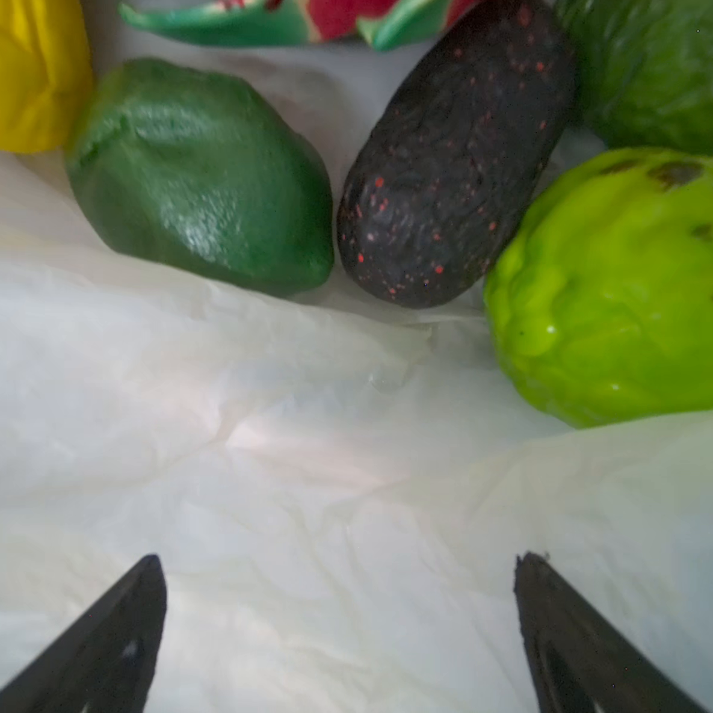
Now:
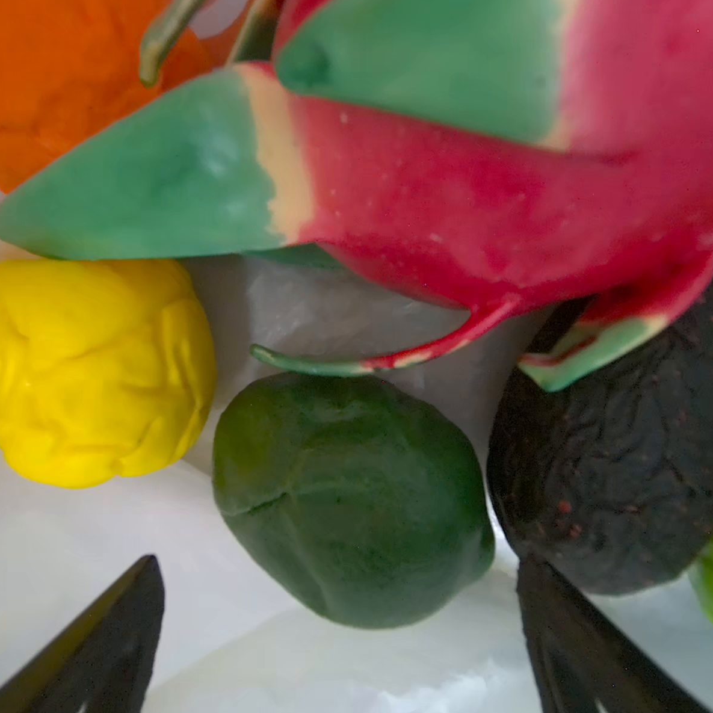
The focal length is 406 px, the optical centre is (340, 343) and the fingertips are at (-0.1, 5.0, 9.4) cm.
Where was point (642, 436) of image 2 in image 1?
[453, 127]
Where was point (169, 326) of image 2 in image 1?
out of view
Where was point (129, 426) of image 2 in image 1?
out of view
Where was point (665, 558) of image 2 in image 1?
[452, 242]
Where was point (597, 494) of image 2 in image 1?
[405, 172]
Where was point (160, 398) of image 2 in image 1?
out of view
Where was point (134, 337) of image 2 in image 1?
out of view
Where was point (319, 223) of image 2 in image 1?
out of view
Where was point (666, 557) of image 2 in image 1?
[454, 241]
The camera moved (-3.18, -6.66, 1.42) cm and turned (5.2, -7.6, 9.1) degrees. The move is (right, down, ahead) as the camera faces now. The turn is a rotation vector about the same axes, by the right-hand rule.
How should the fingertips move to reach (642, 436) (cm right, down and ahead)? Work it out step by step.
Same point in image 1: (453, 127)
Lens distortion: small
Corrected for the turn = (453, 127) rotated by (-5.2, 7.6, -9.1) degrees = (473, 146)
Shift in y = 146 - 436 = -290 px
Pixels from centre = 146 - 343 = -197 px
Depth = (focal length × move down - pixels from centre × move ahead) / shift = (406 × (-6.66) - (-197) × 1.42) / (-290) = (-2703.96 - (-279.74)) / (-290) = -2424.22 / (-290) = 8.4 cm
Right of the camera = (x - centre x) × depth / focal length = (642 - 340) × 8.4 / 406 = 6.2 cm
Down from the camera = (y - centre y) × depth / focal length = (436 - 343) × 8.4 / 406 = 1.9 cm
From the fingertips = (right, down, depth) - fingertips = (6.2, 1.9, 8.4) - (-0.1, 5.0, 9.4) = (6.3, -3.1, -1.0) cm
If I closed now, would that point be between the fingertips? no
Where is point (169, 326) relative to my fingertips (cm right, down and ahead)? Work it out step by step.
Same point in image 1: out of view, so can't triangulate
Estimated depth ≈ 11.4 cm
Right of the camera = (x - centre x) × depth / focal length = (169 - 340) × 11.4 / 406 = -4.8 cm
Down from the camera = (y - centre y) × depth / focal length = (326 - 343) × 11.4 / 406 = -0.5 cm
From the fingertips = (right, down, depth) - fingertips = (-4.8, -0.5, 11.4) - (-0.1, 5.0, 9.4) = (-4.7, -5.5, 2.0) cm
If I closed now, would that point be between the fingertips? no
